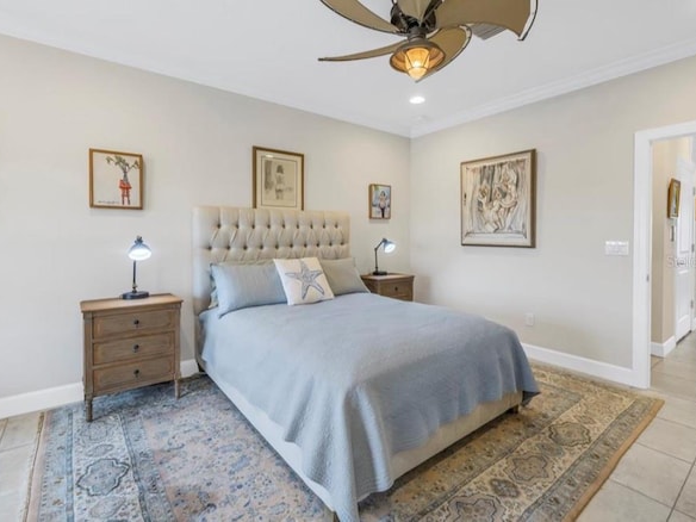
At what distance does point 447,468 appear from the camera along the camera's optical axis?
195 centimetres

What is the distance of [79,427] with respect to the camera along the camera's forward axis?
239cm

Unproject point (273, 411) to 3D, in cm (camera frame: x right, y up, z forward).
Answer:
(-38, -78, 189)

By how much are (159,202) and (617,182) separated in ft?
12.6

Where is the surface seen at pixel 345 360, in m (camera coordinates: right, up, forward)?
(-0.01, -0.47, 1.74)

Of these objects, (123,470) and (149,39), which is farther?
(149,39)

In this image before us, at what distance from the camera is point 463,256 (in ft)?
14.0

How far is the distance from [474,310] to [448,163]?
177 cm

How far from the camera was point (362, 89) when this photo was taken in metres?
3.49

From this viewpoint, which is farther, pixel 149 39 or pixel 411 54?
pixel 149 39

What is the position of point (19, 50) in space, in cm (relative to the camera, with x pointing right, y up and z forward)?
(-224, 144, 251)

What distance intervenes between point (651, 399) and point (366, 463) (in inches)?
98.9

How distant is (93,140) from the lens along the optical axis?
276 cm

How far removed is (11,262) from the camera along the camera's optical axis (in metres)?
2.51

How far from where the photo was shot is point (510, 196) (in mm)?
3711

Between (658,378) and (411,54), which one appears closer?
(411,54)

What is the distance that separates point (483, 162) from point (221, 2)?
2884 millimetres

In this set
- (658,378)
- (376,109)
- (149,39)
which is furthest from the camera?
(376,109)

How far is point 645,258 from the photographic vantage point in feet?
9.52

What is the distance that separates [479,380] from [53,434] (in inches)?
104

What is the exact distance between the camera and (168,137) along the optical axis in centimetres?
307

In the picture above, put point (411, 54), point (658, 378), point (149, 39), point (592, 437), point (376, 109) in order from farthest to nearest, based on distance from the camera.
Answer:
point (376, 109) > point (658, 378) > point (149, 39) > point (592, 437) > point (411, 54)

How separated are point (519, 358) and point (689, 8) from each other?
7.85 ft
